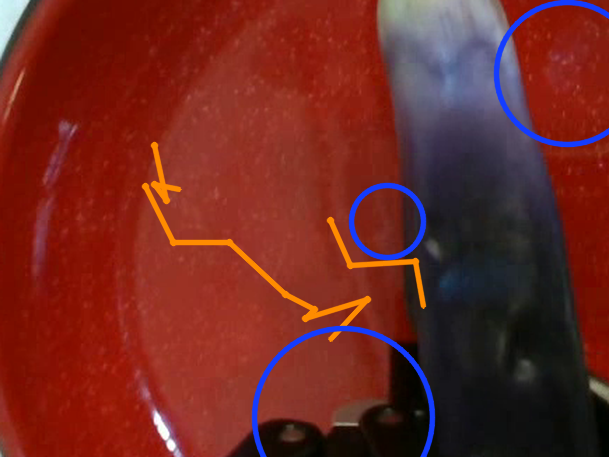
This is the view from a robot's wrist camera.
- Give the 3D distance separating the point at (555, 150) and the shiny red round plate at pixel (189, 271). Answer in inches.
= 4.3
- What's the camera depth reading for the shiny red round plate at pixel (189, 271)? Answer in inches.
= 9.8
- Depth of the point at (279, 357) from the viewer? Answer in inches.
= 9.6
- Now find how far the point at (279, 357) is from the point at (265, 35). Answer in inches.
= 3.6
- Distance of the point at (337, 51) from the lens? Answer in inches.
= 9.2
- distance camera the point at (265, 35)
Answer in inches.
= 9.3
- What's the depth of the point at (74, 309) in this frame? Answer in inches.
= 9.7
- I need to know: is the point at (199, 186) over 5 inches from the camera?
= yes
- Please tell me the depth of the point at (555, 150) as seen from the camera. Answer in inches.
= 8.8
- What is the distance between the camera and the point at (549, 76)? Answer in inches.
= 8.8
